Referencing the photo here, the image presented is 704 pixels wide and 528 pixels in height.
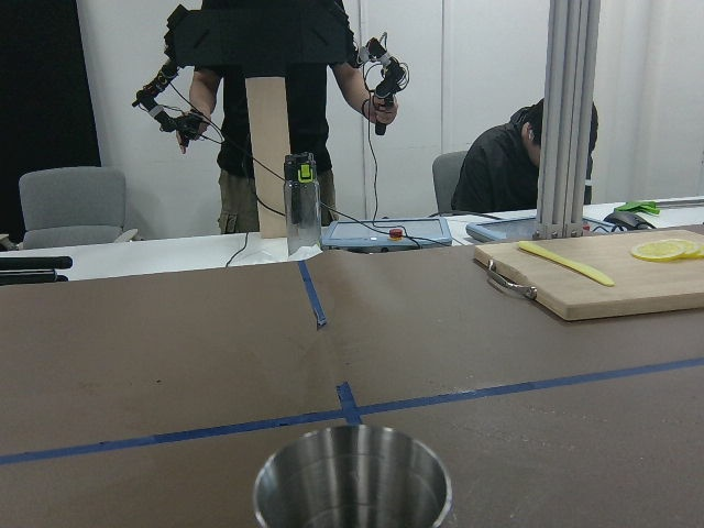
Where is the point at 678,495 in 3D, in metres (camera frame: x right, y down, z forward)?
(0.175, 0.123, 0.274)

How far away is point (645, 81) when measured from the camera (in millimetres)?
2508

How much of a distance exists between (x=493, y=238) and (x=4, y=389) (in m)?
0.949

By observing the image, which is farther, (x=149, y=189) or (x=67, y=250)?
(x=149, y=189)

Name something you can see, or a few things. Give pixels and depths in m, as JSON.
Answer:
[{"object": "bottle", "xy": [301, 204], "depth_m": 0.968}]

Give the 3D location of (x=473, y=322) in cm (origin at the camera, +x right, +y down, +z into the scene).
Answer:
(11.9, 5.5, 50.2)

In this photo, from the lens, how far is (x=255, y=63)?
121.6 centimetres

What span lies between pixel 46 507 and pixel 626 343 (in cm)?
44.5

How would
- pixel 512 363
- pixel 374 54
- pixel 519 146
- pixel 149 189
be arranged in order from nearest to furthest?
pixel 512 363 < pixel 374 54 < pixel 519 146 < pixel 149 189

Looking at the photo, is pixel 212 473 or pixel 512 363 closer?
pixel 212 473

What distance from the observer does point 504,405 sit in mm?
364

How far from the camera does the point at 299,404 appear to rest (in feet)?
1.234

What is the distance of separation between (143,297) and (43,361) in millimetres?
164

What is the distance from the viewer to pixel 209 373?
42.6cm

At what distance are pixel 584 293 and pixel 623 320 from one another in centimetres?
4.4

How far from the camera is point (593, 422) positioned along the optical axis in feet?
1.115

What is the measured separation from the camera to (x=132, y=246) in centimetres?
129.8

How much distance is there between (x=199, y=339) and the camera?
0.492m
